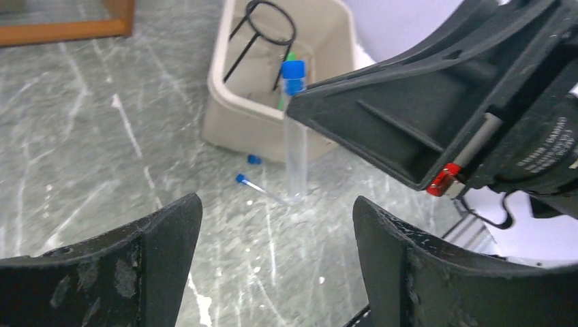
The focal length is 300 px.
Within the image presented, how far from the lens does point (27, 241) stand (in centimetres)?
29.7

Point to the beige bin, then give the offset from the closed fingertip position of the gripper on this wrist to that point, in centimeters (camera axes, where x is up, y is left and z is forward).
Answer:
[245, 129], offset (6.4, 4.9, 23.3)

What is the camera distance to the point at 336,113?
15.3 cm

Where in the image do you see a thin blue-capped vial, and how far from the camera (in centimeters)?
[257, 189], 45.2 centimeters

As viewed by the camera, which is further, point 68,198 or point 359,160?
point 359,160

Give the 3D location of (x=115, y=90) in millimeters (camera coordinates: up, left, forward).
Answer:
(102, 238, 401)

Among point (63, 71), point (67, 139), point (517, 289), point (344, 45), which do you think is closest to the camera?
point (517, 289)

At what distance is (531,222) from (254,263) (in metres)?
0.619

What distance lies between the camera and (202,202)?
40.2 cm

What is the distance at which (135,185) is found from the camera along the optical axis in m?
0.368

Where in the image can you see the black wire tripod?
(262, 27)

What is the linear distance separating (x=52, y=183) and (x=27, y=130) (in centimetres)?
7.0

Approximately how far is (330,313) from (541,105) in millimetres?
390

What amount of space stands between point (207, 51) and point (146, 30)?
97 mm

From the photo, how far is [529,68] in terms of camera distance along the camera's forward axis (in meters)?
0.128

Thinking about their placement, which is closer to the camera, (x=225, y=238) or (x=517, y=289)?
(x=517, y=289)

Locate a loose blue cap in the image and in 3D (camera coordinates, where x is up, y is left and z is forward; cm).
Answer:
[253, 159], at (0.9, 5.4, 46.2)

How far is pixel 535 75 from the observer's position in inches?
5.41

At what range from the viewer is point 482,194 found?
0.693m

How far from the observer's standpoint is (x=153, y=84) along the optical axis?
0.433 metres

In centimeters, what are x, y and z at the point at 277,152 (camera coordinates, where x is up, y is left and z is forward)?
(1.9, 1.6, 44.5)
